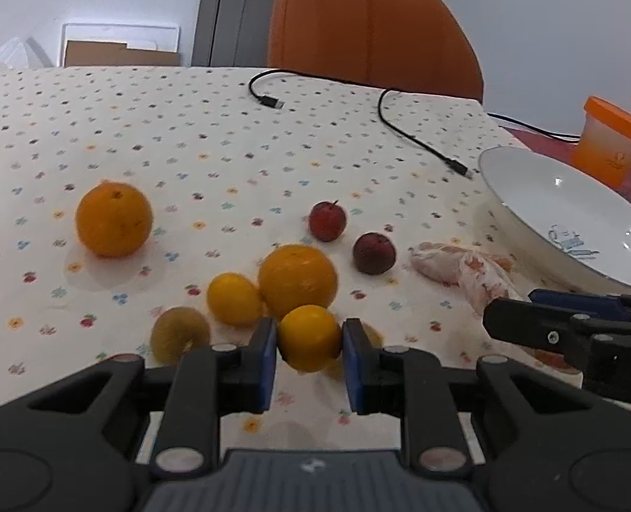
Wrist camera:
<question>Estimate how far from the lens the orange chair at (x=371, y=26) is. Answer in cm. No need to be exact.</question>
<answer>70 centimeters</answer>
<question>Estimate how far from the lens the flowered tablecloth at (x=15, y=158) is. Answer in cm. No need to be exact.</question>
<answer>28 centimeters</answer>
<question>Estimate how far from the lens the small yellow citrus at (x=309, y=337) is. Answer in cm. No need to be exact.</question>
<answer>14 centimeters</answer>
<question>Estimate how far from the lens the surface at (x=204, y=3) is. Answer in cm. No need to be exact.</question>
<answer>143 centimeters</answer>
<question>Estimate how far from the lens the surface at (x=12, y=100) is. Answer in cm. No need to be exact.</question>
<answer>35 centimeters</answer>
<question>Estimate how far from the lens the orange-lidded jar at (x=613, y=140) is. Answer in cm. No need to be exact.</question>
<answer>44 centimeters</answer>
